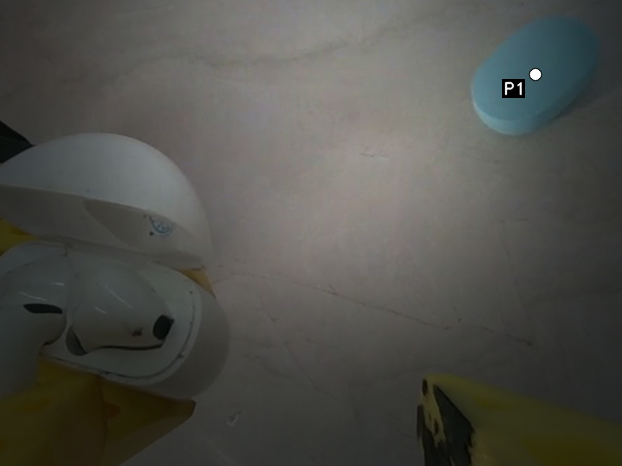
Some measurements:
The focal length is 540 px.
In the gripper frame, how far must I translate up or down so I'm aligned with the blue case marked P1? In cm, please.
You need 1.6 cm up.
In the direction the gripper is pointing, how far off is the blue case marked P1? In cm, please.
Around 18.2 cm forward.
